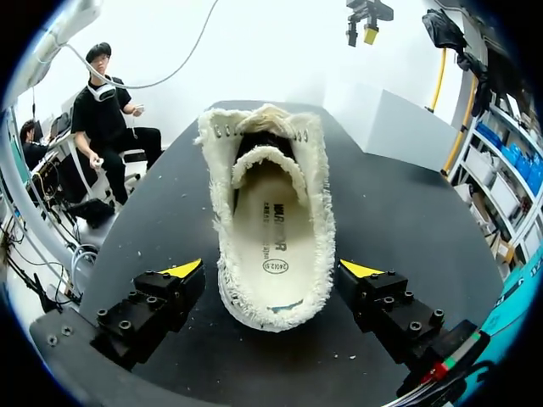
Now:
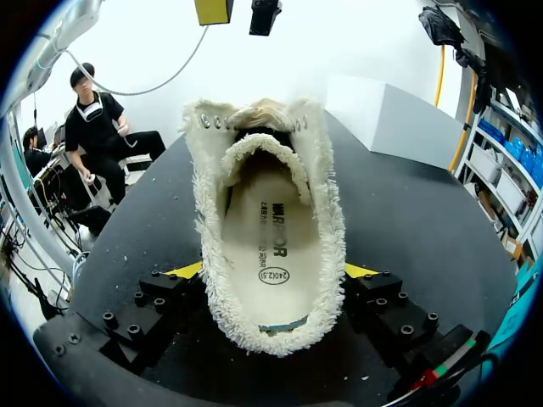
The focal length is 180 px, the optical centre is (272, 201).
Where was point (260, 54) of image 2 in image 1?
[261, 49]
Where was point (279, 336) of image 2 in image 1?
[282, 312]
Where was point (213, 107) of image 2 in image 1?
[224, 116]
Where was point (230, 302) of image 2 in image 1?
[243, 286]
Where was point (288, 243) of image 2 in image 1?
[287, 239]
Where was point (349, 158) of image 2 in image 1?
[345, 160]
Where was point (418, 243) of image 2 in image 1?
[403, 243]
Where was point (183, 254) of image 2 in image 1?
[195, 248]
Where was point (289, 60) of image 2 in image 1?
[290, 56]
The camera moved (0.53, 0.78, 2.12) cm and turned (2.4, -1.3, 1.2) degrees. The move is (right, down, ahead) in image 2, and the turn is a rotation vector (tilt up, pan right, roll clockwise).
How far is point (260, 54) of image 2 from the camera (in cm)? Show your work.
In image 1: (261, 49)
Lens distortion: too large to triangulate
Estimated depth ~ 103.2 cm
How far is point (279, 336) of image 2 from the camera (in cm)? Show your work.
In image 1: (282, 312)
Lens distortion: too large to triangulate
Estimated depth ~ 5.5 cm
